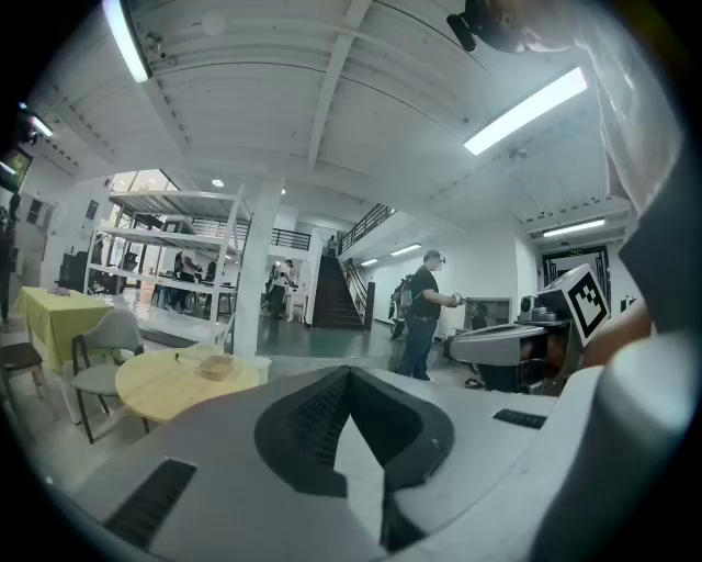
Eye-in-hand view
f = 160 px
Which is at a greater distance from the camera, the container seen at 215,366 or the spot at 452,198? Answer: the spot at 452,198
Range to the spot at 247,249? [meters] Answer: 1.64 m
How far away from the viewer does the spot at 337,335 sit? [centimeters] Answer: 331 cm
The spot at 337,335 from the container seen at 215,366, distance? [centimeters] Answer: 289 cm
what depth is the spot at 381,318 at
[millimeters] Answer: 5868 mm
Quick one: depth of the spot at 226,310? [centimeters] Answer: 377 cm
